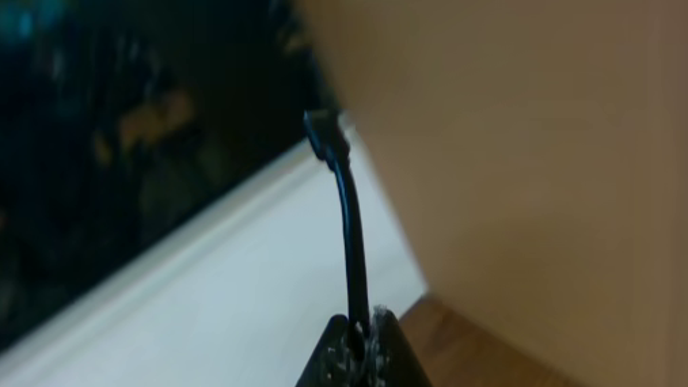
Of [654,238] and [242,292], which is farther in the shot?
[242,292]

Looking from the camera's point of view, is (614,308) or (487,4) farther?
(614,308)

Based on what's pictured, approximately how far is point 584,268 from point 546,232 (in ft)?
0.172

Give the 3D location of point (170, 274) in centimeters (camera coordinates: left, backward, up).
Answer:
(22.3, -56.8, -10.5)

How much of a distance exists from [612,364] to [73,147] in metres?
0.760

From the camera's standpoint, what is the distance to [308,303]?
69.2 centimetres

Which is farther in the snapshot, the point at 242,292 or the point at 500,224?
the point at 242,292

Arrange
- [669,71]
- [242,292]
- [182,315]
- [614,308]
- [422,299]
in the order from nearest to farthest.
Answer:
[669,71] → [614,308] → [182,315] → [242,292] → [422,299]

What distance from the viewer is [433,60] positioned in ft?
1.414

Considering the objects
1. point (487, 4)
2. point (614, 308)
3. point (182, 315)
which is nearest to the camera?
point (487, 4)

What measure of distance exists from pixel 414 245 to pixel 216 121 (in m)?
0.377

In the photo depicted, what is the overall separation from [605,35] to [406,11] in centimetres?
18.2

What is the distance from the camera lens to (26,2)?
0.562 meters

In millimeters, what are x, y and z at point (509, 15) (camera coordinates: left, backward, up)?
(-128, -338, 137)

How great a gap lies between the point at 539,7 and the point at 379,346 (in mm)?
318

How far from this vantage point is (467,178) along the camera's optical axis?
0.514 metres

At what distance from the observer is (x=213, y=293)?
59.6 centimetres

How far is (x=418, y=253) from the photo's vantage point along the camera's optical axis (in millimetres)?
754

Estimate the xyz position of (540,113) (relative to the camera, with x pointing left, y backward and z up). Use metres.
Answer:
(-0.169, -0.374, 0.069)

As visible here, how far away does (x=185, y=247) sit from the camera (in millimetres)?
583

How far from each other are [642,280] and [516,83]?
0.223 meters

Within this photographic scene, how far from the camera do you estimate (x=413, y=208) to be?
66.6 cm

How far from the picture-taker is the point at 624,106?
316 mm
